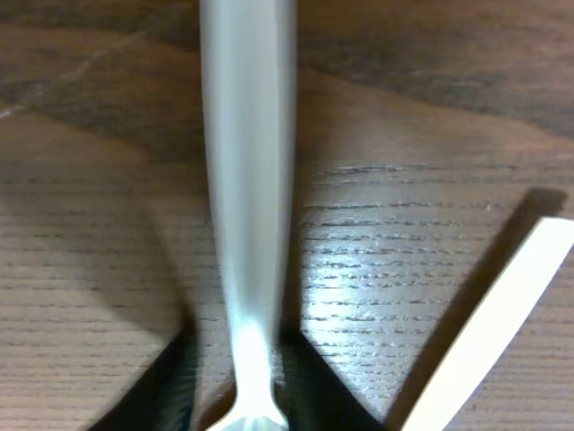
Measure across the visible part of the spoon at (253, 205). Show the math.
Real size ≈ 1.4 cm
Edge pixels: (213, 206), (290, 205)
Size in pixels = √((290 − 213)² + (206 − 205)²) = 77 px
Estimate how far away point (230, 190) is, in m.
0.071
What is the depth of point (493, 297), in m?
0.087
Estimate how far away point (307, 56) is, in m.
0.062
